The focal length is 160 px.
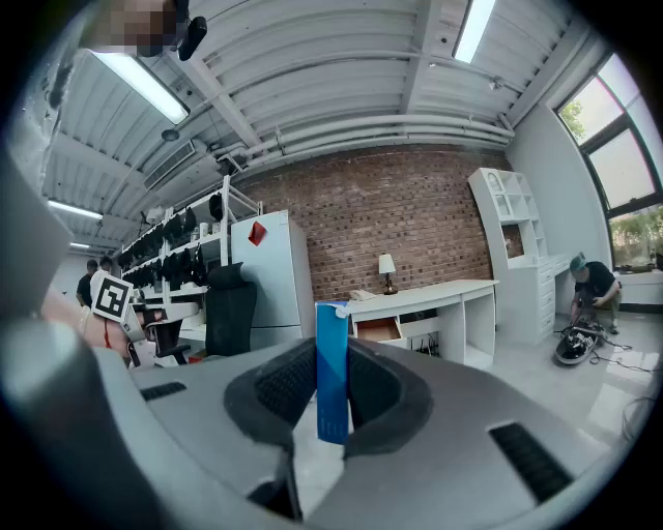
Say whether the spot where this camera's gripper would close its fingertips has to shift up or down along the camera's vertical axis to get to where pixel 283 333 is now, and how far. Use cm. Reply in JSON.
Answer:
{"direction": "down", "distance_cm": 44.2}

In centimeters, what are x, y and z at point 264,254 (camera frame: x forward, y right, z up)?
(107.5, -48.3, 6.7)

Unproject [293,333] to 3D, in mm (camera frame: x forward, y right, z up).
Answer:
(1009, -262, -487)

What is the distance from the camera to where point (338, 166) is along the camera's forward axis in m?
1.699

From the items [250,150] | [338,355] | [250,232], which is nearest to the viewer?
[338,355]

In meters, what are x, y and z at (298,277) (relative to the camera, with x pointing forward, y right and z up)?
(1.160, -0.248, -0.110)

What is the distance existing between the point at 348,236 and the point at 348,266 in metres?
0.317

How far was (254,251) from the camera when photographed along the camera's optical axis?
1086 millimetres

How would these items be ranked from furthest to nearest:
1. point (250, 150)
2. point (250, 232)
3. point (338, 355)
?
point (250, 150), point (250, 232), point (338, 355)

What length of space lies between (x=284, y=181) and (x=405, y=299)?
1.851 metres

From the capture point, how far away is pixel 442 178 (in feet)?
5.002

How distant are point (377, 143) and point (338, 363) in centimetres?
227.9

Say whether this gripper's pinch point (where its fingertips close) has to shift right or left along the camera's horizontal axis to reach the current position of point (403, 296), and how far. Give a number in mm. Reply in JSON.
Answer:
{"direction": "right", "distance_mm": 591}

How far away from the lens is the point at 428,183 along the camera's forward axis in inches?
60.85

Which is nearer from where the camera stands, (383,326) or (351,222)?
(383,326)

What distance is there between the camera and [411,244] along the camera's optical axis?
5.022 ft

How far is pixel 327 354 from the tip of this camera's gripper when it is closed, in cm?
1.4

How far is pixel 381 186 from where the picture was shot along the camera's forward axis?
63.56 inches

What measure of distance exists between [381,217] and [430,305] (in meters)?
1.017

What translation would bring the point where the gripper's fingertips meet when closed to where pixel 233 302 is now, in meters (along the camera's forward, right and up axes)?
(0.797, -0.630, -0.204)

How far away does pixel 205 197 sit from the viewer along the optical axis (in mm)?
1163

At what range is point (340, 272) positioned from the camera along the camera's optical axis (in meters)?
1.606

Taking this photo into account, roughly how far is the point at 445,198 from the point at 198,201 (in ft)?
8.654

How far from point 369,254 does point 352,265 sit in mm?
208

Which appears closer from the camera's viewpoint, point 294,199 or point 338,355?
point 338,355

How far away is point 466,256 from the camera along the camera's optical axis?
4.703 ft

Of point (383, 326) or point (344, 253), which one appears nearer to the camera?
point (383, 326)
